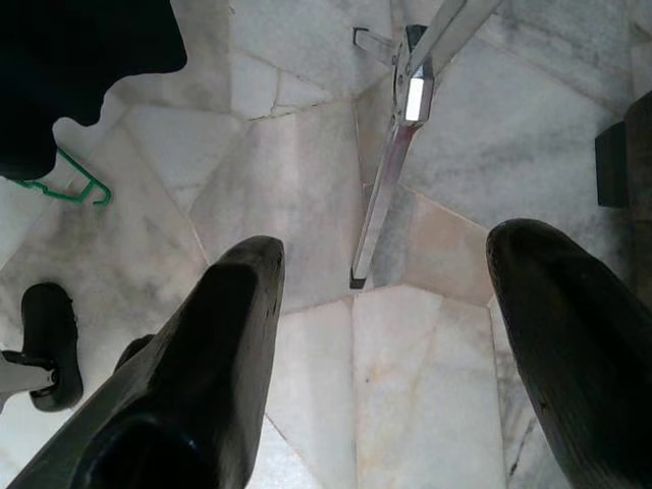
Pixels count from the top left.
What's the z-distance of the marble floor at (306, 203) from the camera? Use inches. 26.0 inches
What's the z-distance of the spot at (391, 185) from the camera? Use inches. 16.9 inches
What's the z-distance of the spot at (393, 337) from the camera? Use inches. 26.4 inches
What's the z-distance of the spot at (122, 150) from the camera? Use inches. 24.9 inches
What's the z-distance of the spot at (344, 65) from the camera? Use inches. 26.2 inches
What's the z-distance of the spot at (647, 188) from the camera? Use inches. 23.4 inches
